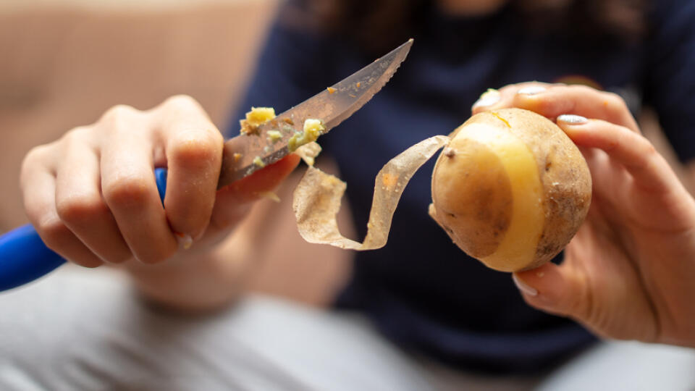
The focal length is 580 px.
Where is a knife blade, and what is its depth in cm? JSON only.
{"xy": [305, 110], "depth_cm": 21.9}
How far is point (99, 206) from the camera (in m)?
0.214
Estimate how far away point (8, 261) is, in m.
0.223
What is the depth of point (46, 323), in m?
0.311
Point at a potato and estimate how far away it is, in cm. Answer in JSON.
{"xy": [511, 190], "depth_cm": 19.9}
